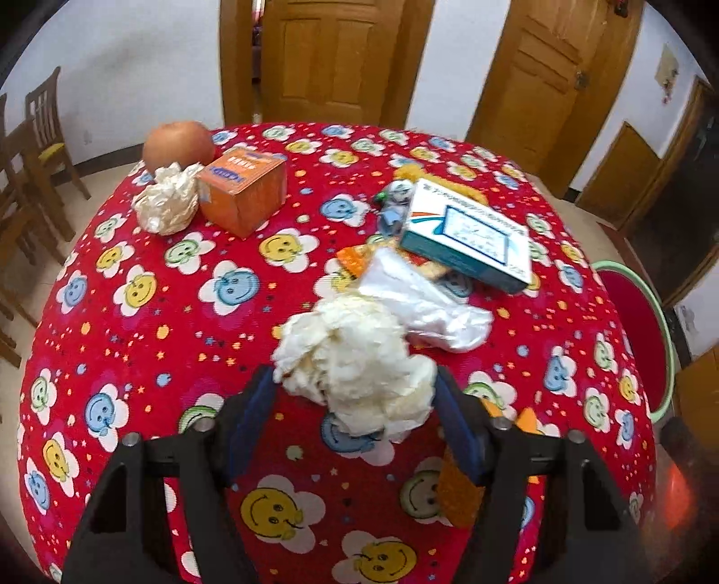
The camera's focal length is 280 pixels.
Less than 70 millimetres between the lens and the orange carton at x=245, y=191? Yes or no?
No
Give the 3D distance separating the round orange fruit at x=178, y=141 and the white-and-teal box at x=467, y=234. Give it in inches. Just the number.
9.8
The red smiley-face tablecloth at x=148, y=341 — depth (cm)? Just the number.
12.7
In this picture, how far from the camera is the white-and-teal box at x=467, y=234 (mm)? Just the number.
152
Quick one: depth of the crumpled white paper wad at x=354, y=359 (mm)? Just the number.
92
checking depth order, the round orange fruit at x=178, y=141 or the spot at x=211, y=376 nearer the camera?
spot at x=211, y=376
